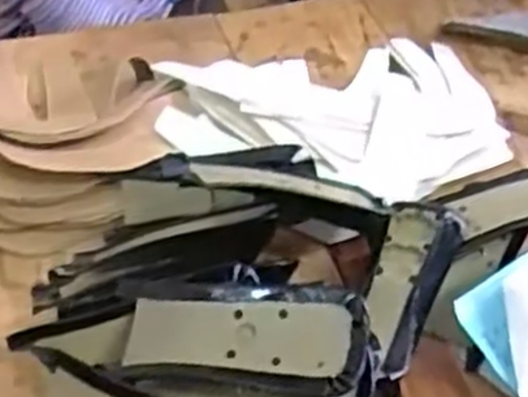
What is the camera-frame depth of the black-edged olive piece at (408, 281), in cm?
44.6
